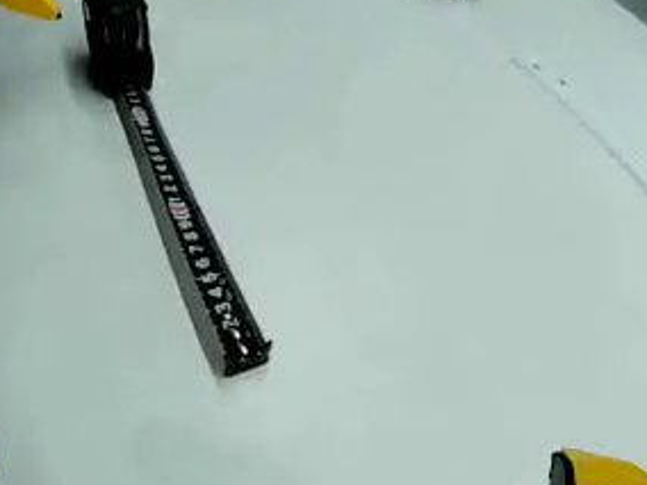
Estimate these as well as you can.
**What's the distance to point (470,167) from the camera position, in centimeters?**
36.0 cm.

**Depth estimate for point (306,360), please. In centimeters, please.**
24.4 cm.

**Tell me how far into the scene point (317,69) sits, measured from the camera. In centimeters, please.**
40.4 cm.

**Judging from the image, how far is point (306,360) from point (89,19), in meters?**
0.294 m.

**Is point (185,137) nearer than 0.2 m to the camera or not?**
No.

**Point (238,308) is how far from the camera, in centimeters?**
23.9 cm.

